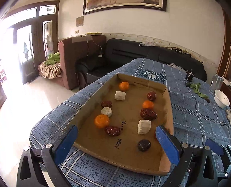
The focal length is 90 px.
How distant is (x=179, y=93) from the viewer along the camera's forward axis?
320 millimetres

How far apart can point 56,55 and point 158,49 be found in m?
2.169

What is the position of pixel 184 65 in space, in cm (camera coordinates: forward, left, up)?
(107.3, -103.0, 43.6)

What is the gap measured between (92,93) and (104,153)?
0.193 m

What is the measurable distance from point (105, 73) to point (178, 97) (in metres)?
1.109

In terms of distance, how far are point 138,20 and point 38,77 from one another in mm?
2888

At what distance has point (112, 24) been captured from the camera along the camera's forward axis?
5.023 feet

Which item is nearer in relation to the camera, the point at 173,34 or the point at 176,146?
the point at 176,146

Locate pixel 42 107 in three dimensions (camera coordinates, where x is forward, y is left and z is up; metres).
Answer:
(1.176, 1.204, -0.212)

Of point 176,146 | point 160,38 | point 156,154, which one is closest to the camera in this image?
point 176,146

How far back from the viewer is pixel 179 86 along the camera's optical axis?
41.4 cm

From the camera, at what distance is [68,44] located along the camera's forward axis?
111.2 cm

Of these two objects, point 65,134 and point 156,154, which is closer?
point 65,134

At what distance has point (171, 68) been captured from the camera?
62.5cm

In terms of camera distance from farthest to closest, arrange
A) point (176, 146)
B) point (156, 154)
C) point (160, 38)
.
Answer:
1. point (160, 38)
2. point (156, 154)
3. point (176, 146)

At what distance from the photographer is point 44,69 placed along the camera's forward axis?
165.9 centimetres

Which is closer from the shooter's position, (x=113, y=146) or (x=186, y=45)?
(x=113, y=146)

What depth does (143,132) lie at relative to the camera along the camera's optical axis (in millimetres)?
179

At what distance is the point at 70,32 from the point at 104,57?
175.2 centimetres

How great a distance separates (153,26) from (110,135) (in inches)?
69.32

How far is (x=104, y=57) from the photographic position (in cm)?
159.7

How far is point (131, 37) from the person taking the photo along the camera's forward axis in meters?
1.508

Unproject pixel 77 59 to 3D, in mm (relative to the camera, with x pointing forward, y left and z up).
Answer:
(1360, 626, 570)
